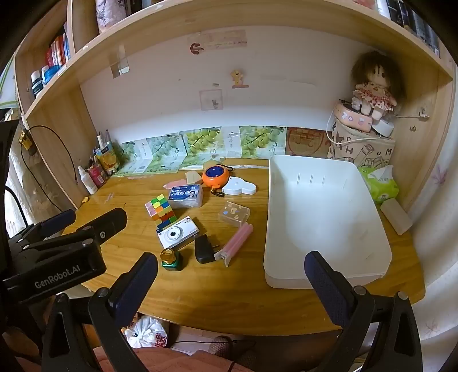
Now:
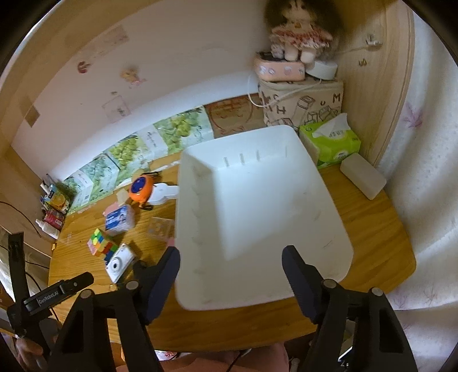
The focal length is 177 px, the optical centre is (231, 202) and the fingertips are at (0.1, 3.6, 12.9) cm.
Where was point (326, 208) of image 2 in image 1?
[374, 232]
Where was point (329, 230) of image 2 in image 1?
[370, 249]
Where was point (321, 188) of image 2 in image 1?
[374, 216]
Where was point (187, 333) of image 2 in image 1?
[230, 315]
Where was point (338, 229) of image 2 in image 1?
[382, 249]
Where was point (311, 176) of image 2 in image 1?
[363, 207]
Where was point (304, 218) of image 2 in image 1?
[352, 236]
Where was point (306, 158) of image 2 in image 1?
[363, 192]
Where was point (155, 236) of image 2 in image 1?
[229, 218]
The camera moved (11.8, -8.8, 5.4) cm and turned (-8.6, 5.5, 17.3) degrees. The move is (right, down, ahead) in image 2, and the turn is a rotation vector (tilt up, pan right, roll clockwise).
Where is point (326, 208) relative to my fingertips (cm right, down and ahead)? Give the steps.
Match in image 1: (374, 232)
Lens distortion: too large to triangulate
Estimated depth ≈ 25.5 cm
Right of the camera ≈ 15.1 cm
Down from the camera ≈ 1.1 cm
From the fingertips = (right, down, depth) - fingertips = (15.1, 1.1, 25.5) - (0.1, 3.6, 12.9) = (15.0, -2.5, 12.6) cm
Between the fingers? no
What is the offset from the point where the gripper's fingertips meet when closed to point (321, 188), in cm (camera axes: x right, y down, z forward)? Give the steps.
Match in image 1: (374, 216)
Lens distortion: too large to triangulate
Estimated depth ≈ 25.7 cm
Right of the camera ≈ 14.4 cm
Down from the camera ≈ -2.2 cm
From the fingertips = (right, down, depth) - fingertips = (14.4, -2.2, 25.7) - (0.1, 3.6, 12.9) = (14.3, -5.8, 12.8) cm
Between the fingers? no
